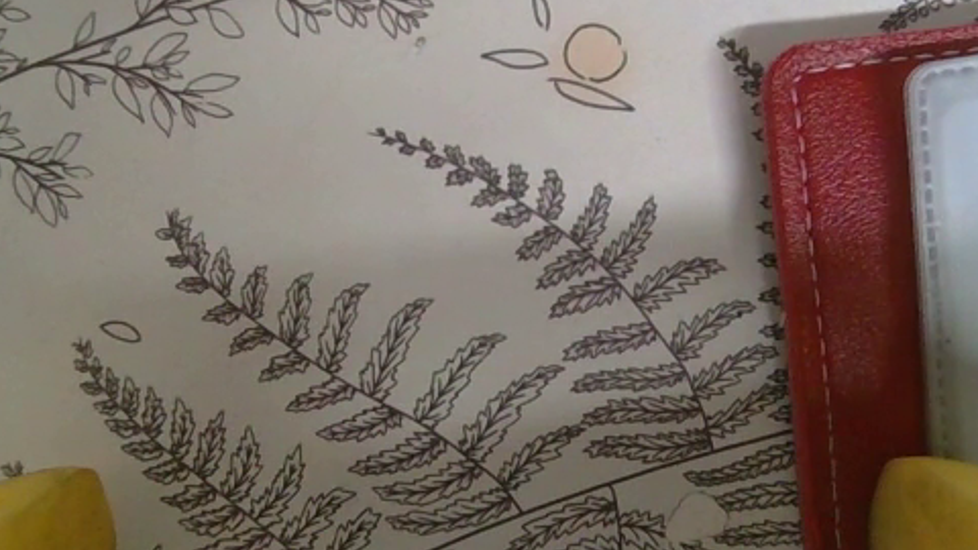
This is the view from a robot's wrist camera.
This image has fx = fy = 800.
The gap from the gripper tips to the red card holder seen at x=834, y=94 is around 0.060 m.
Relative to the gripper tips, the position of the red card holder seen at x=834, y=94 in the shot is higher.
